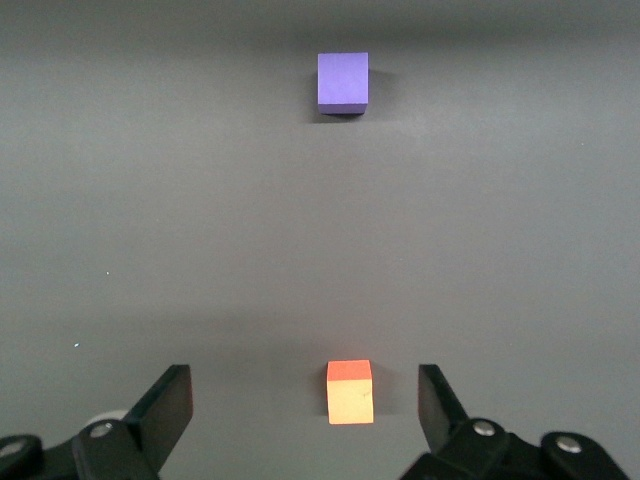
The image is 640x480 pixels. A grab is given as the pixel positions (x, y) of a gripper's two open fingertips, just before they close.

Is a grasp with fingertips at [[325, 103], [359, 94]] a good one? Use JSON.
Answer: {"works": false, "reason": "too_narrow"}

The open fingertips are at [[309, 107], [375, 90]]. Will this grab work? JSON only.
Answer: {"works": true}

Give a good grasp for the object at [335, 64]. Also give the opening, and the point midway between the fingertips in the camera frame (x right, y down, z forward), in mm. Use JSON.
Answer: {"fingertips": [[311, 86], [373, 85]], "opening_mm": 80, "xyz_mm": [26, -201, 499]}

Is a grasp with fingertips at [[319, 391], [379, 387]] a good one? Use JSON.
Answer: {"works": true}

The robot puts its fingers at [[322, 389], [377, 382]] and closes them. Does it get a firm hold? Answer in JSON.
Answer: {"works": true}

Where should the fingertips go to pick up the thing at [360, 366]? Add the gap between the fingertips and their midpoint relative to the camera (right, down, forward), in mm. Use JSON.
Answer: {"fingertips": [[321, 390], [378, 389]], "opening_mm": 82, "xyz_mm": [39, 212, 553]}

